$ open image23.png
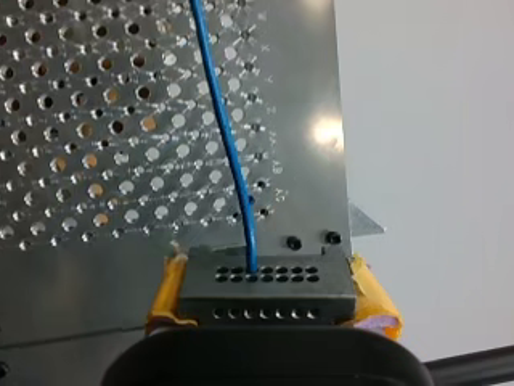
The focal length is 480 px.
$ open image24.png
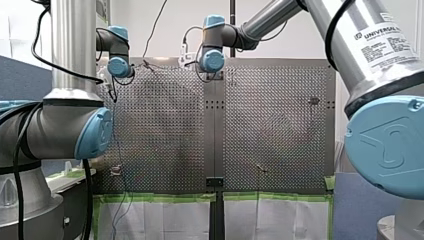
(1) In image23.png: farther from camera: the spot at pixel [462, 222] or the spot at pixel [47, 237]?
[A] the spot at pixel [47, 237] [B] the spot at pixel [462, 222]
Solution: [B]
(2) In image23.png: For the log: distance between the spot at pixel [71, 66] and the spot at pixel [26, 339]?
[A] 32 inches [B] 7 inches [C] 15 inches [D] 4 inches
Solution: [B]
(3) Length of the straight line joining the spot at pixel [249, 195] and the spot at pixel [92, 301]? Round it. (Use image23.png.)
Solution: 5 inches
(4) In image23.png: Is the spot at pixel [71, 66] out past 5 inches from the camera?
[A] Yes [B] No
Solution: [A]
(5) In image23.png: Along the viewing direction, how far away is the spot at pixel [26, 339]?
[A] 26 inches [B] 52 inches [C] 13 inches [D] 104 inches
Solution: [C]
